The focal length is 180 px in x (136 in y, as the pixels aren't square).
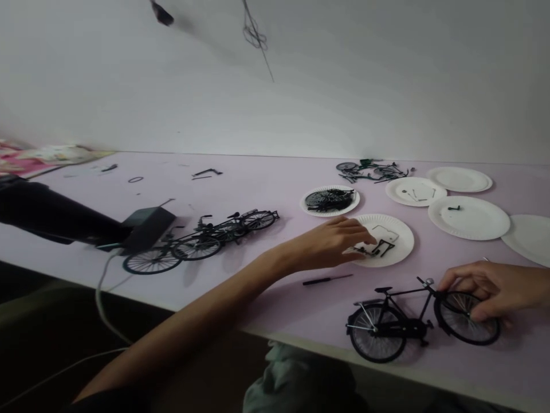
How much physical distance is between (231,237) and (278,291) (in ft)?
0.607

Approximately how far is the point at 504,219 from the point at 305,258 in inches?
16.04

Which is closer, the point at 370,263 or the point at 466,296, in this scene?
the point at 466,296

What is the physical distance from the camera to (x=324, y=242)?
24.7 centimetres

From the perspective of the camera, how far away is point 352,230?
25.4 centimetres

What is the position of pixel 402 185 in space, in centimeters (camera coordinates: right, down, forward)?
(32.5, -7.7, 40.5)

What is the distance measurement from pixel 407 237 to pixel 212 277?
0.373 metres

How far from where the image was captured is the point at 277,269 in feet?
0.841

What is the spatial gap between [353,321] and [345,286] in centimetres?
5.8

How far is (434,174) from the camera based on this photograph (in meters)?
0.387

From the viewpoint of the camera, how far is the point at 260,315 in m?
0.292

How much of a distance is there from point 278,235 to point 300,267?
18.0cm

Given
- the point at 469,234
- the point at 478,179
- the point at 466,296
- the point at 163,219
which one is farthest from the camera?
the point at 163,219

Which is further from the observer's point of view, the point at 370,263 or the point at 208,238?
the point at 208,238

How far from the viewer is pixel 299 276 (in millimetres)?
316

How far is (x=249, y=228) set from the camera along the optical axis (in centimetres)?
44.7

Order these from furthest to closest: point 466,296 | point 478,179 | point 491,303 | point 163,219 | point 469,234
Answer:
point 163,219 → point 478,179 → point 469,234 → point 466,296 → point 491,303

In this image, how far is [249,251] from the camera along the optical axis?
423 mm

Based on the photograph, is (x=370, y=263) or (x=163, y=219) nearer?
(x=370, y=263)

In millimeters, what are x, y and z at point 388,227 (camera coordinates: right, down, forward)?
(219, 58, 319)

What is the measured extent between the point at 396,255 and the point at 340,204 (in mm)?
207

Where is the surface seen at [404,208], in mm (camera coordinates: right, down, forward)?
(280, 6, 341)

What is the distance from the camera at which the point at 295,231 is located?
0.421 metres
